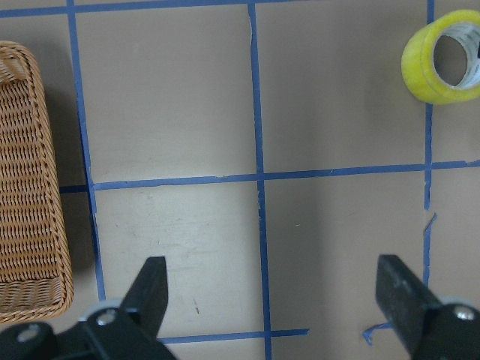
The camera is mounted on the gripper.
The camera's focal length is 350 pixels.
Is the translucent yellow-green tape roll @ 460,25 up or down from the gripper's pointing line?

up

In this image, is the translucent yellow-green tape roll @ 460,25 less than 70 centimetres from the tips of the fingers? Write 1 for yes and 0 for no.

1

